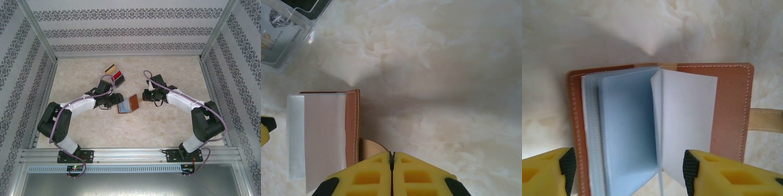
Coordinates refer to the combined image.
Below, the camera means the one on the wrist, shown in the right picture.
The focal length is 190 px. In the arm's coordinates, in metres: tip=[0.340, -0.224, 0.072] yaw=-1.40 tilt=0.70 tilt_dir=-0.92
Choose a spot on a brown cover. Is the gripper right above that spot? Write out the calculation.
Brown cover: pixel (728, 111)
Going straight down, the gripper lands at: (594, 133)
Offset right in the image ≈ 0.101 m
Offset up in the image ≈ 0.007 m
Image right, in the arm's axes = (cos(yaw), sin(yaw)) = (cos(-1.40), sin(-1.40)) = (0.170, -0.985)
Image up, in the arm's axes = (-sin(yaw), cos(yaw)) = (0.985, 0.170)
Move = offset right · image right + offset up · image up = 0.101 · (0.170, -0.985) + 0.007 · (0.985, 0.170) = (0.024, -0.098) m
Goal = tip + move = (0.340, -0.224) + (0.024, -0.098) = (0.364, -0.322) m
Distance to move = √(0.024² + (-0.098)²) = 0.101 m
Lined up (within 0.02 m)? 0.101 ≥ 0.02, so no
